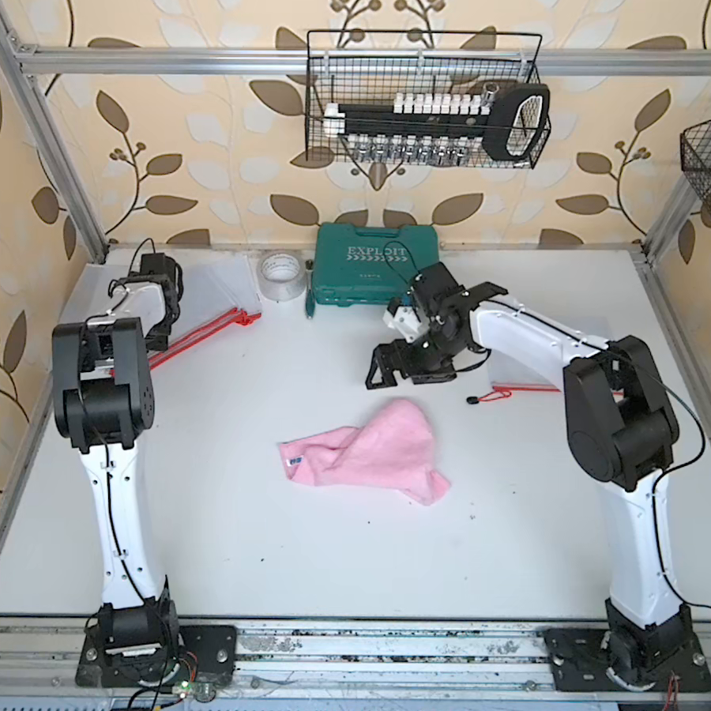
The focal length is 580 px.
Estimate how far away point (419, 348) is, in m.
0.878
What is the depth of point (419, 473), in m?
0.849
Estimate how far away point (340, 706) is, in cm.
72.3
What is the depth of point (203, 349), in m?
1.062
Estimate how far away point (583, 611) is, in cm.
79.6
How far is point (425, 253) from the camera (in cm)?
118.9
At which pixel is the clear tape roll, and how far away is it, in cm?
(281, 276), 117.8 cm
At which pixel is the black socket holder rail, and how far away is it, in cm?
(432, 127), 85.7 cm
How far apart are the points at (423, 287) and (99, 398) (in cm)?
46.4
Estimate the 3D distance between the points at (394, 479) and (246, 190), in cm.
62.7
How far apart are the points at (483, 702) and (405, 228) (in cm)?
81.2
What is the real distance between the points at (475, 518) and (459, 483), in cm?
5.9
